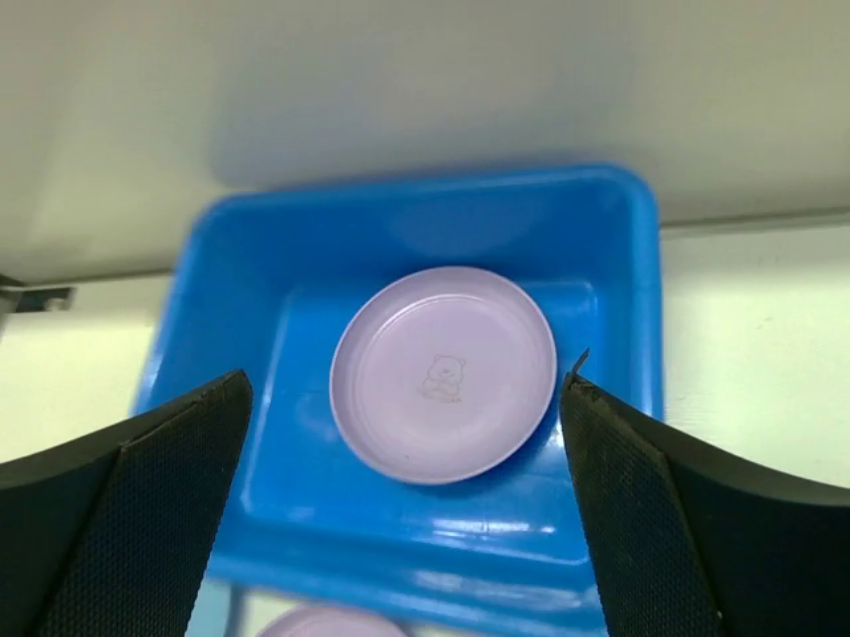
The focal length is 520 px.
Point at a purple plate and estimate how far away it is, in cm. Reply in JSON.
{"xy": [444, 372], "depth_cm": 46.3}
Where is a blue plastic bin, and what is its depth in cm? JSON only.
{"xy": [482, 554], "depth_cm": 40.2}
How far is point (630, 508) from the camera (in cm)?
9.8
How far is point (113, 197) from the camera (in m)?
0.505
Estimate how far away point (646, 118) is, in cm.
35.3
